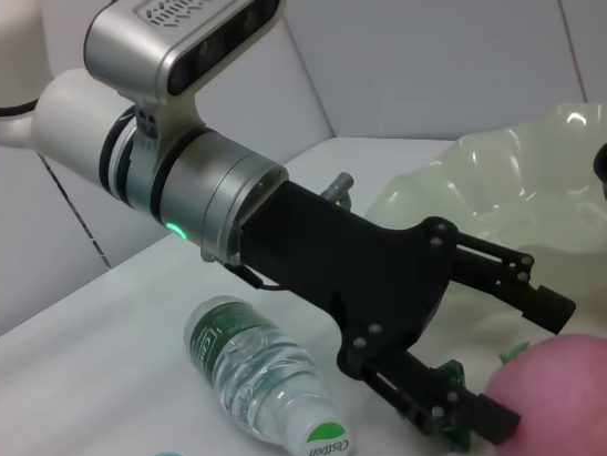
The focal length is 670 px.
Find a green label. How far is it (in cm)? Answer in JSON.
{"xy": [228, 320], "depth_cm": 43.1}
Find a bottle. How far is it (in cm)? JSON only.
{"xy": [264, 378], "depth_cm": 36.9}
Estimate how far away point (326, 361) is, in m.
0.453
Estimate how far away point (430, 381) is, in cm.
27.8
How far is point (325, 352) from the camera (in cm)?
46.2
